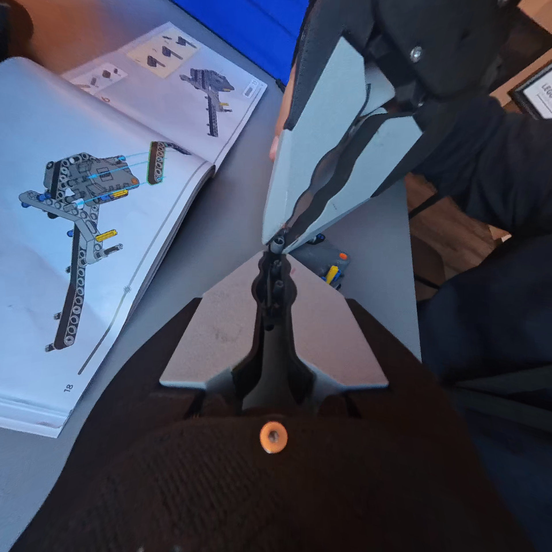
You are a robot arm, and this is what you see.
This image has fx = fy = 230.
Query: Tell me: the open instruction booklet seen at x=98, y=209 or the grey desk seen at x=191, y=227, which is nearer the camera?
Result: The open instruction booklet, I think.
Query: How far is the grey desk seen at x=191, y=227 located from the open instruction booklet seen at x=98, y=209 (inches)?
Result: 2.2 inches
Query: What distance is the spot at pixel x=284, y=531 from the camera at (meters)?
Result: Maybe 0.038 meters.
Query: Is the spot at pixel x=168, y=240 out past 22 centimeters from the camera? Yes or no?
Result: no
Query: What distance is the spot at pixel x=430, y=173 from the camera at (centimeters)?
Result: Estimated at 32.0 centimeters.
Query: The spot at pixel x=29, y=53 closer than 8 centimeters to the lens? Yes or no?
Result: no
